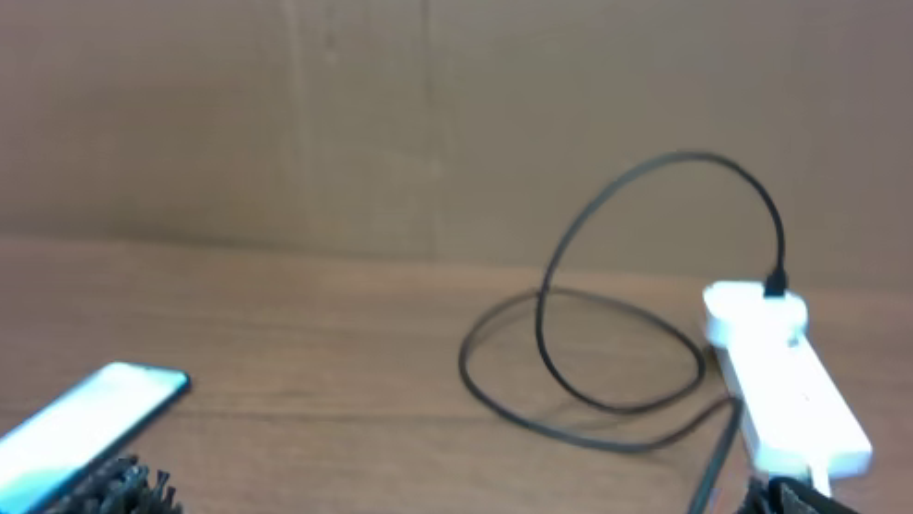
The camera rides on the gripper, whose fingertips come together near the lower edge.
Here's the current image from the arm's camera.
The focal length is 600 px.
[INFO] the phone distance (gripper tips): 38 centimeters
